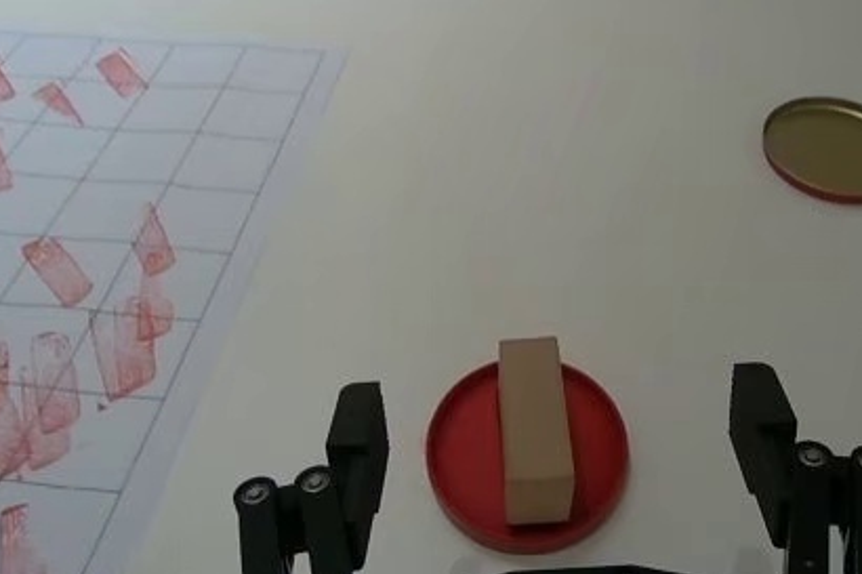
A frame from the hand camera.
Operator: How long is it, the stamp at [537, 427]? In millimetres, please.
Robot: 59 mm
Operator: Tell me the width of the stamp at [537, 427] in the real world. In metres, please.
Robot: 0.020 m
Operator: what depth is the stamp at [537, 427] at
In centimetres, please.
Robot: 25.7 cm
